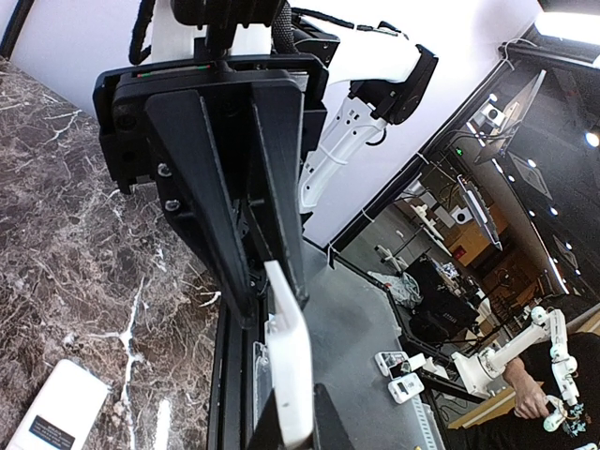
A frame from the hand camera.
Relative to the camera, the point at (416, 372) sits at a depth of 64.5 centimeters.
Relative to the camera, the point at (483, 432) sits at a depth of 68.3 centimeters.
Relative to the camera, the point at (182, 349) sits at a depth of 34.9 centimeters.
Relative to the camera, the point at (545, 169) sits at a depth of 389.9 centimeters.
Relative to the camera, the point at (217, 180) sits at a depth of 9.4 centimeters.
Relative to the camera, the point at (468, 87) sits at a depth of 65.6 centimeters.
The z-distance from the camera to the point at (97, 437) is 20.4 centimeters.
